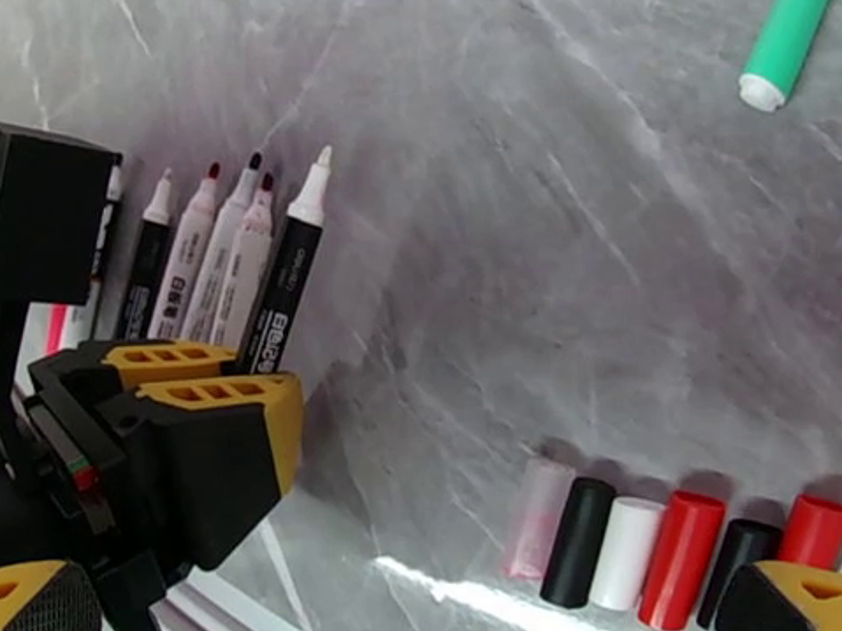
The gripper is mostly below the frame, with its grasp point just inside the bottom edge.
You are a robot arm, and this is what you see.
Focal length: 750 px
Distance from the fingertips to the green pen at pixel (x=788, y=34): 0.18 meters.
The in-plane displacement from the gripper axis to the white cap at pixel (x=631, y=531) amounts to 0.06 meters to the right and 0.07 meters down.
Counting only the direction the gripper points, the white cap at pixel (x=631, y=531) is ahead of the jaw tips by 0.07 meters.
